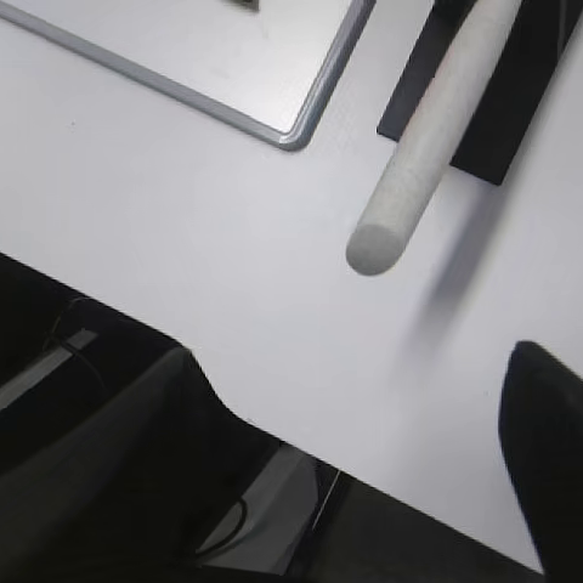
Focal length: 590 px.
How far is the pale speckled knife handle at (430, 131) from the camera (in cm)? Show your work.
Physical size ≈ 1.7 cm
Opposite edges: (410, 121), (457, 145)
Size in pixels = √((457 - 410)² + (145 - 121)²) = 53 px
Distance = focal length × physical size / size in pixels = 590 × 1.7 / 53 = 18.9 cm
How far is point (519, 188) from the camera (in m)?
0.343
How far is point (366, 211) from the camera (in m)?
0.199
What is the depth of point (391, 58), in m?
0.351
